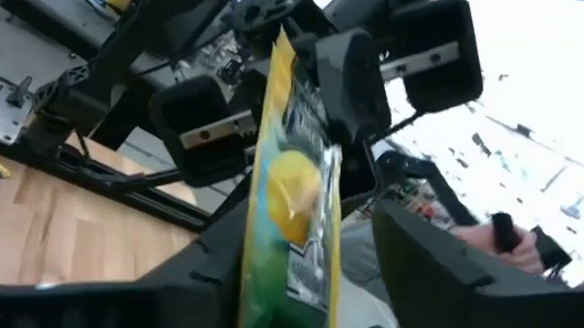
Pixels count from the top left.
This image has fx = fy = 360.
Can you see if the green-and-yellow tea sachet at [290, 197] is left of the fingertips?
Yep.

